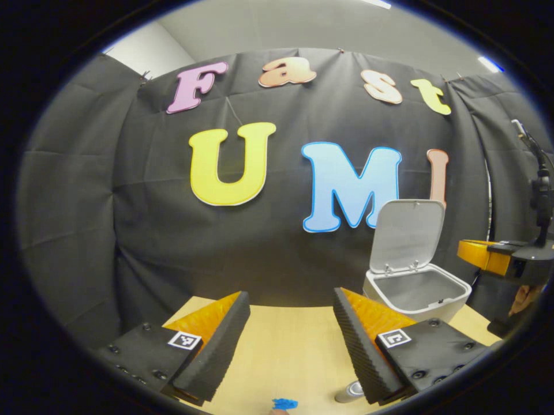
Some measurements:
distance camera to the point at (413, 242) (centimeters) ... 37
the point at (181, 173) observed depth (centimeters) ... 65
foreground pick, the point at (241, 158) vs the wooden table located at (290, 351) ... wooden table located at (290, 351)
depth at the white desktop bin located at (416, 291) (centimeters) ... 37
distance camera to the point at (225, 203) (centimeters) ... 63
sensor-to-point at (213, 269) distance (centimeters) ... 65
